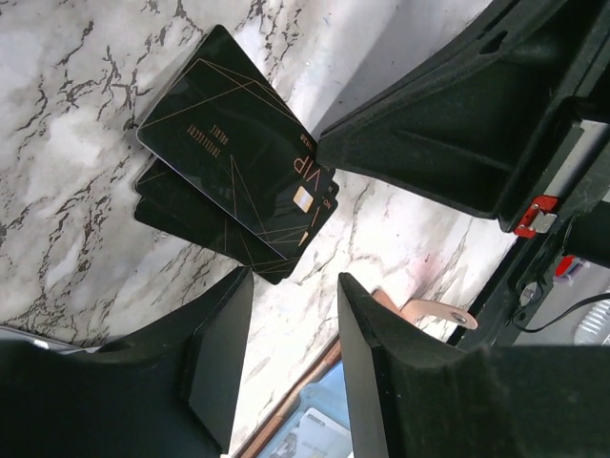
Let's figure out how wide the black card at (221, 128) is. 5 centimeters
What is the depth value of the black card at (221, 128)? 14 centimeters
